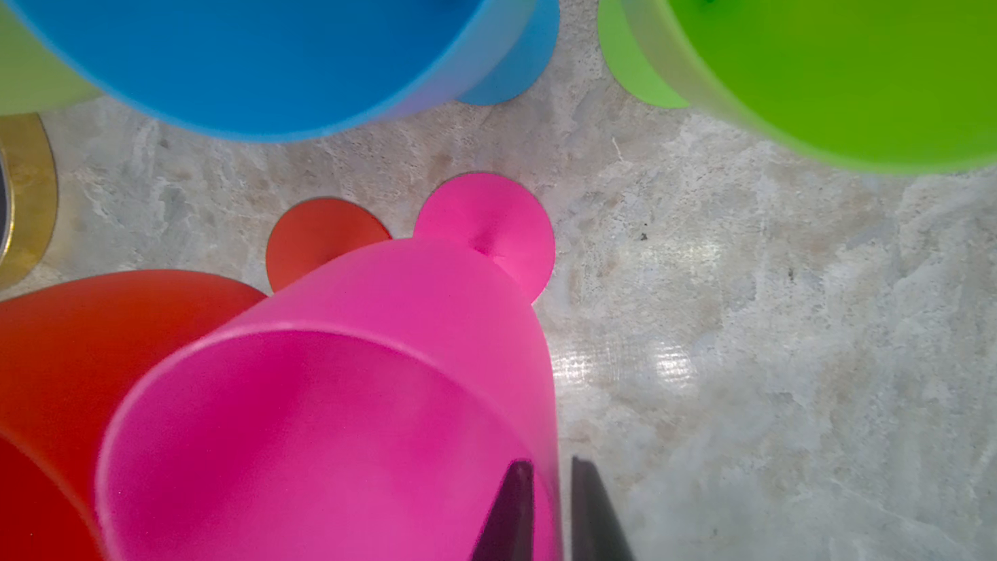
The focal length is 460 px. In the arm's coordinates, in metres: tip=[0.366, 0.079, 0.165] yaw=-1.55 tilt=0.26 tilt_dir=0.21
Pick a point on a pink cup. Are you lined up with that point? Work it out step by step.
Pink cup: at (311, 504)
Spot straight below the gripper: (560, 262)
Gap right in the picture ≈ -0.065 m
Gap up in the picture ≈ -0.025 m
Picture right, in the arm's axes = (cos(yaw), sin(yaw)) = (cos(-1.55), sin(-1.55)) = (0.021, -1.000)
Picture up, in the arm's axes = (-sin(yaw), cos(yaw)) = (1.000, 0.021)
Move = gap right × picture right + gap up × picture up = -0.065 × (0.021, -1.000) + (-0.025) × (1.000, 0.021) = (-0.026, 0.064) m
Target = tip + move = (0.366, 0.079) + (-0.026, 0.064) = (0.340, 0.143) m
Distance to move = √((-0.026)² + 0.064²) = 0.069 m
Lined up (within 0.02 m)? 0.069 ≥ 0.02, so no
